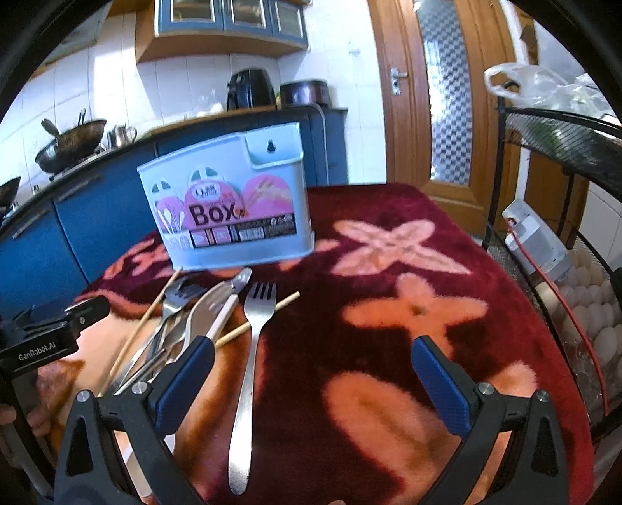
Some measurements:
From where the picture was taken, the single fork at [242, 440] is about 99 mm away.
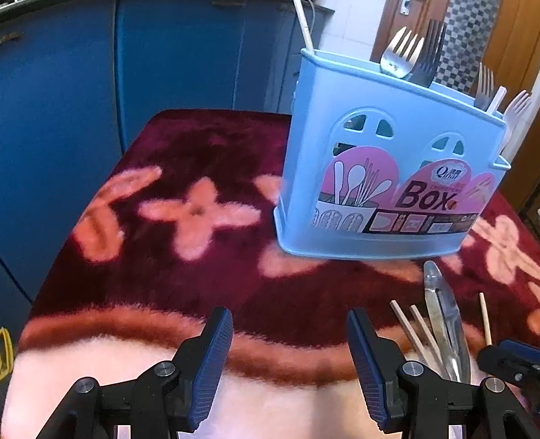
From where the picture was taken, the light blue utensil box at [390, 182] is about 172 mm away.
